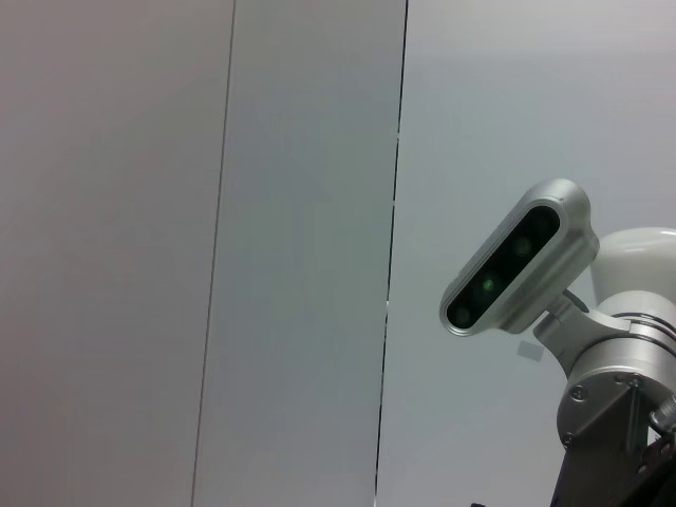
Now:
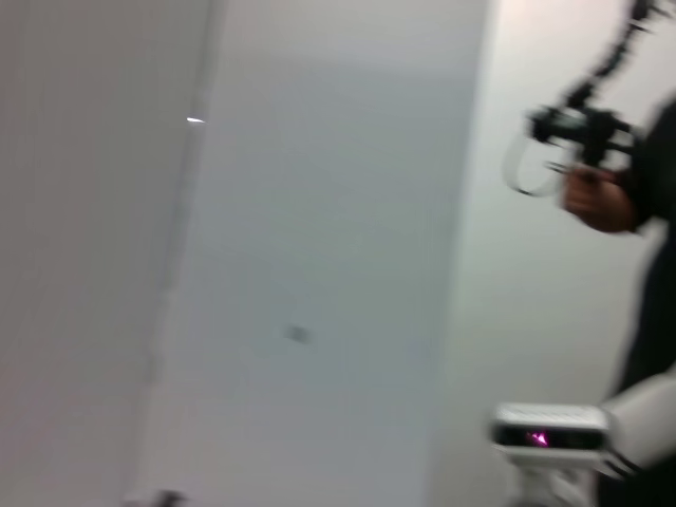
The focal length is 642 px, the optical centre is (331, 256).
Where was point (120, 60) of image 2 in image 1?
[332, 87]
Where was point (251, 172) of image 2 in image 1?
[461, 184]
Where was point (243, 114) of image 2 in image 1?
[448, 126]
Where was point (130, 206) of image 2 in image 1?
[347, 228]
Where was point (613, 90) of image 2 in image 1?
out of view
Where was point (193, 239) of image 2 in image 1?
[406, 257]
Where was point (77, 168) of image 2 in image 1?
[300, 194]
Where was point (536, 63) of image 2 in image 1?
out of view
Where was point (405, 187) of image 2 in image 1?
[639, 182]
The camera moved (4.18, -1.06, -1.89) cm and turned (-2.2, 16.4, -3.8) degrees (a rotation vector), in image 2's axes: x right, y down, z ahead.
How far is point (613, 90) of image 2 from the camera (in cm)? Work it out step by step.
Same point in image 1: out of view, so can't triangulate
Depth ≈ 188.1 cm
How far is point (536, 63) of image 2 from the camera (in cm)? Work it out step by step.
Same point in image 1: out of view, so can't triangulate
Depth ≈ 191.2 cm
